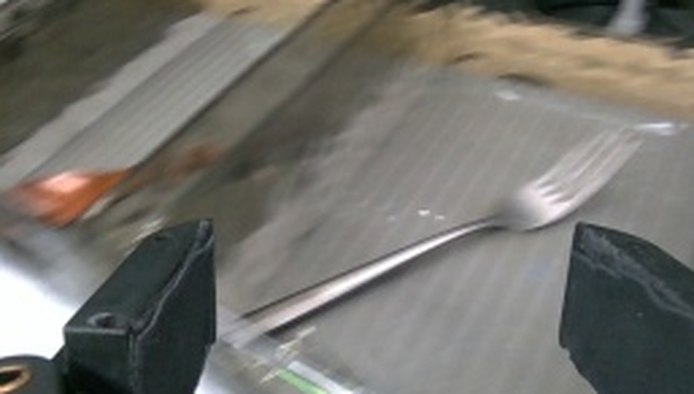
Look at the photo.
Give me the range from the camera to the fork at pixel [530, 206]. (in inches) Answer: 10.8 in
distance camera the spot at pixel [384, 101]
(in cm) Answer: 30.3 cm
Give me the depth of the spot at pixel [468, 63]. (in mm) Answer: 360 mm
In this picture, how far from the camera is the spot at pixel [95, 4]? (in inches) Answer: 14.3 in
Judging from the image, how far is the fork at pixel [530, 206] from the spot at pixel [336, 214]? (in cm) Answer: 9.1 cm
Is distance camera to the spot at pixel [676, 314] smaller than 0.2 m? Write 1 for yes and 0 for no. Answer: 1
